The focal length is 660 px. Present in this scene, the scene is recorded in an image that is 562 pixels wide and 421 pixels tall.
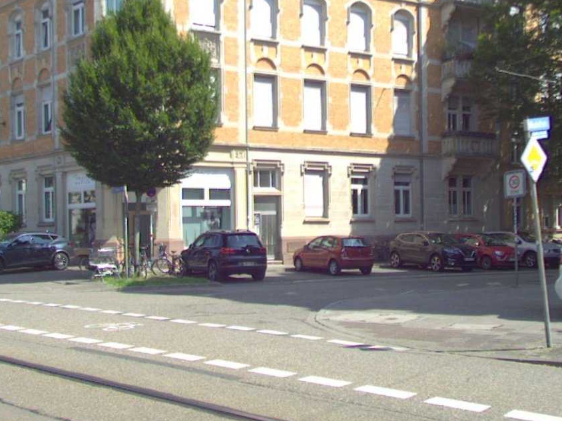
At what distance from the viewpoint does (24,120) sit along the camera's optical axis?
31574 millimetres

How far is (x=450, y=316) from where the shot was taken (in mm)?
11703

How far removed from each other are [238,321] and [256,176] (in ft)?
68.0

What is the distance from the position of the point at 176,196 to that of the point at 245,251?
7.18m

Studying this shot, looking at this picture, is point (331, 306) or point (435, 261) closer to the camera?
point (331, 306)

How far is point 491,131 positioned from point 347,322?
27128mm

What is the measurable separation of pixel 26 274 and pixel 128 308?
42.9 feet

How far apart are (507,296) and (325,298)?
4.21 m

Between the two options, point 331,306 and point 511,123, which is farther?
point 511,123

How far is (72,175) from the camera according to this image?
29.1 m

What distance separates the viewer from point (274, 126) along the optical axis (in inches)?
1180

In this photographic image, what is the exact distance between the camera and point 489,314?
11739 millimetres

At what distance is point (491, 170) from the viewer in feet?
116

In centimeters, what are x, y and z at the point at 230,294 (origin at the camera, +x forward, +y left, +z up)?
(1703, 130, -211)

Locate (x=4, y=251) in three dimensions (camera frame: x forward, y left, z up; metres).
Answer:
(23.99, 10.13, -1.46)

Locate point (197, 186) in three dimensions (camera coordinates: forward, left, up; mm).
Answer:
(27968, 3546, 983)

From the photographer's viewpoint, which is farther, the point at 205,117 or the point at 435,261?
the point at 435,261

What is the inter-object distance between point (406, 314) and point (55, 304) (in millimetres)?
7688

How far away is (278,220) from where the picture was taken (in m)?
29.9

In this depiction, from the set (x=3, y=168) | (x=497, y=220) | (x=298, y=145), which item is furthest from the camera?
(x=497, y=220)

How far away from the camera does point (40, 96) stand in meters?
31.0

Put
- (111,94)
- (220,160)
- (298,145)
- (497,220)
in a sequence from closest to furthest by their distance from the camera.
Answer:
1. (111,94)
2. (220,160)
3. (298,145)
4. (497,220)

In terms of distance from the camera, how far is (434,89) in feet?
112
